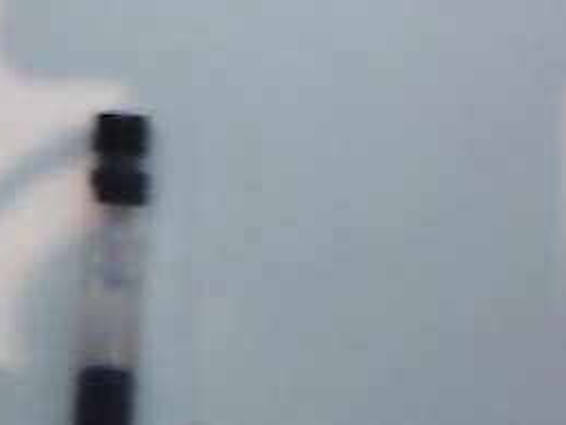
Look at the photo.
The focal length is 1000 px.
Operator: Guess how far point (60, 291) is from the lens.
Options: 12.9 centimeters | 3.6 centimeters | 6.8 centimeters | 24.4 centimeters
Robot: 12.9 centimeters
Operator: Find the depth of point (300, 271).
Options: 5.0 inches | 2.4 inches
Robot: 5.0 inches
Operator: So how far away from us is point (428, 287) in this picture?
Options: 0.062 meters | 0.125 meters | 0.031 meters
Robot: 0.125 meters
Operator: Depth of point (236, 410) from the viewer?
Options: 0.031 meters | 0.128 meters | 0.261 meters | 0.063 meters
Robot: 0.128 meters
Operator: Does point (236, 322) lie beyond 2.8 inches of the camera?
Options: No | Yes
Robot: Yes
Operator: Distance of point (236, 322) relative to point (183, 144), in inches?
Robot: 0.9 inches
